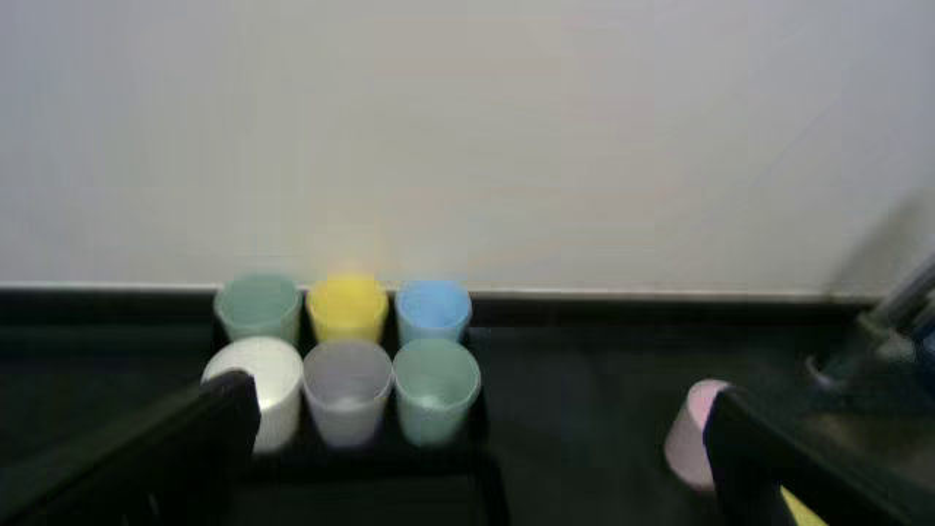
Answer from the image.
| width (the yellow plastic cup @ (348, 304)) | 8.0 centimetres. |
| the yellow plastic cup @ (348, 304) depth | 49.9 centimetres. |
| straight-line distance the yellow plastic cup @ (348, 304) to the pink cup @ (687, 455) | 37.0 centimetres. |
